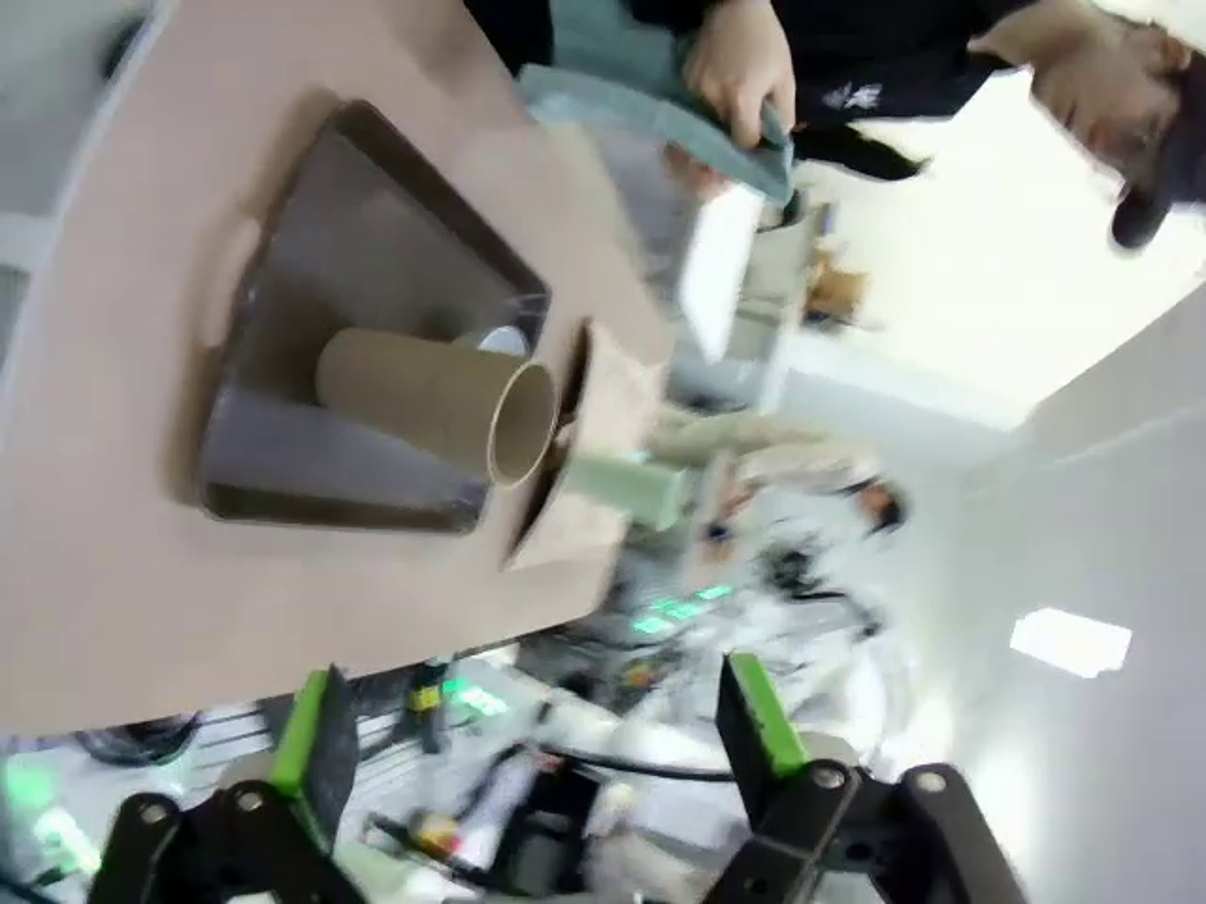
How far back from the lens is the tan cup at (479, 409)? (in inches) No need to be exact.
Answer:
16 inches
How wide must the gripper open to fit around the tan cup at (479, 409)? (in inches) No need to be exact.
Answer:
3 inches
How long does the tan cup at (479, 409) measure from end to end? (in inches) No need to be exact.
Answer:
7 inches
